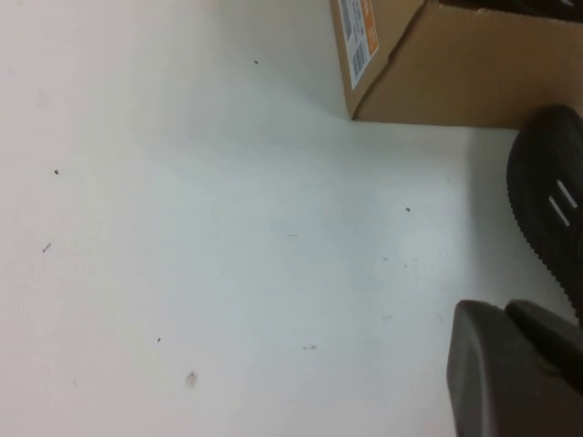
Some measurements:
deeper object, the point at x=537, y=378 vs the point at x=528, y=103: The point at x=528, y=103.
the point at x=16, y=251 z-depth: 33 centimetres.
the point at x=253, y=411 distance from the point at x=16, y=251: 17 centimetres.
